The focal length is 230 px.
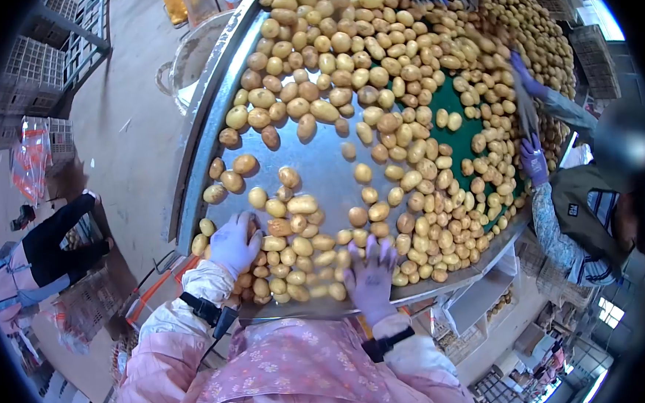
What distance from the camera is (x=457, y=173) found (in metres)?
0.503

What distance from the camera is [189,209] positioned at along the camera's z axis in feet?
1.407

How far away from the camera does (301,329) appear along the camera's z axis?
36.5 centimetres

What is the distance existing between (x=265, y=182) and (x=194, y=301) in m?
0.286

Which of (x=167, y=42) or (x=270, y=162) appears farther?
(x=167, y=42)

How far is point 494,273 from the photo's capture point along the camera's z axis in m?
0.784

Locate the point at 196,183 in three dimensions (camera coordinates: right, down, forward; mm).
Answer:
(-261, -37, 419)

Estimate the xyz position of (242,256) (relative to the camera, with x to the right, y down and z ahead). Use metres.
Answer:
(-0.154, 0.106, 0.409)

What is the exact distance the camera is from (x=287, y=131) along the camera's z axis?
0.457 meters

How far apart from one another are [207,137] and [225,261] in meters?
0.247

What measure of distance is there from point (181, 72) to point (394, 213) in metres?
0.708

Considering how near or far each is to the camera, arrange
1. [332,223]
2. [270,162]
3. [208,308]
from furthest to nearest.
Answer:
[332,223], [270,162], [208,308]

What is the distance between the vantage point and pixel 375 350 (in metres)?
0.390

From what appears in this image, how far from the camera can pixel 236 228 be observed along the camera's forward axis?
42.7 centimetres

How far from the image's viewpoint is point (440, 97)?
48.9cm

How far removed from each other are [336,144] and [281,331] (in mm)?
390

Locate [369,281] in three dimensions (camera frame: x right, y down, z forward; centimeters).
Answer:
(10.1, 17.2, 45.9)

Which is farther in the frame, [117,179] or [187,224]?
[117,179]

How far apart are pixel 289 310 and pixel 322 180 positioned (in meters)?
0.311

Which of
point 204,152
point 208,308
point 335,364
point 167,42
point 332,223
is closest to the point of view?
point 335,364

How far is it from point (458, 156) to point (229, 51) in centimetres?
58.4

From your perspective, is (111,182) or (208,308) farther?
(111,182)

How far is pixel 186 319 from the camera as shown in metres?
0.281
